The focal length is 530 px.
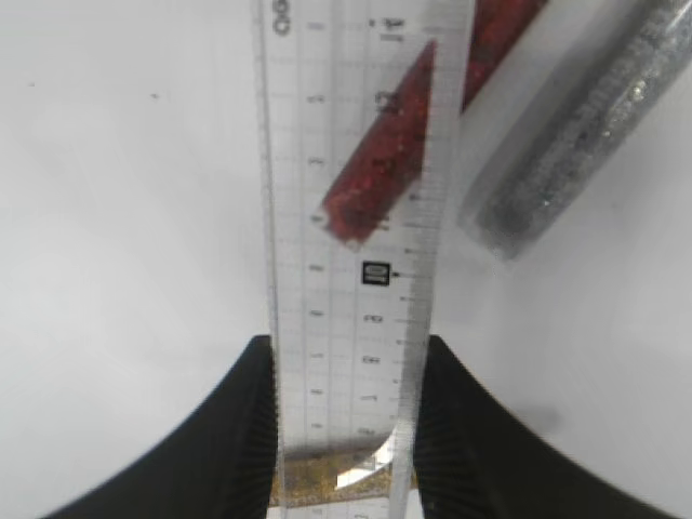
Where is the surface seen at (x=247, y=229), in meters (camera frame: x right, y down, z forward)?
(-0.026, -0.003, 0.137)

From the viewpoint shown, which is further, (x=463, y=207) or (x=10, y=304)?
(x=10, y=304)

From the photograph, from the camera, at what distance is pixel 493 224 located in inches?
4.75

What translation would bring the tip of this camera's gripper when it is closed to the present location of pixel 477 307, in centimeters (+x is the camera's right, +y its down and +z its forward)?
(3.6, -0.7, 2.1)

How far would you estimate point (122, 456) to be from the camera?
0.186 meters

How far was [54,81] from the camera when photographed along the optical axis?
0.123 meters

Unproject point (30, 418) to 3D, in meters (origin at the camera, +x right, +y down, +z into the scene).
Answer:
(-0.108, 0.061, 0.182)

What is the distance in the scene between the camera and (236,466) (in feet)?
0.236

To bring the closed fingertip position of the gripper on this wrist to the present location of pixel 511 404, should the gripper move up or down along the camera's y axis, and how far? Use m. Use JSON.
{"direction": "down", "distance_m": 0.023}

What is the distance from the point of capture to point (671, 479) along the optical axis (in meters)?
0.165

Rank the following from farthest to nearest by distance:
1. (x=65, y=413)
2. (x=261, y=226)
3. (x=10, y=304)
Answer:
(x=65, y=413) → (x=10, y=304) → (x=261, y=226)

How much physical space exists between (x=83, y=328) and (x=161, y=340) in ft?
0.078

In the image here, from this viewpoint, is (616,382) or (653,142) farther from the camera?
(616,382)

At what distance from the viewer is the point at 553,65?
111 mm

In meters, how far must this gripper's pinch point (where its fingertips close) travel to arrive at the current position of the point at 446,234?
0.039

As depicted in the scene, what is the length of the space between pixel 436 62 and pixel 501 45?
13mm

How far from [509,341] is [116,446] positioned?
0.447 feet

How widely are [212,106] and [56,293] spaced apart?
0.077 metres

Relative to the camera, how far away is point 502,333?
146 millimetres

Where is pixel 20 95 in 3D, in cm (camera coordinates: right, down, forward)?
(-7.7, -3.4, 12.6)

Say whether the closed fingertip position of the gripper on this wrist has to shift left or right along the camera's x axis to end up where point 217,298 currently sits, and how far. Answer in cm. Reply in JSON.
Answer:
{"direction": "left", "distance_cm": 3.5}

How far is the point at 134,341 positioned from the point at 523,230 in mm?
116

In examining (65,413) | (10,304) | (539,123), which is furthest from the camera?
(65,413)

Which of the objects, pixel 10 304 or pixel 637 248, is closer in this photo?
pixel 637 248

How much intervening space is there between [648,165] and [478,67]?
5.0 cm

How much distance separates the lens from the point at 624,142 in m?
0.118

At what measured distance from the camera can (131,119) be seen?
0.126m
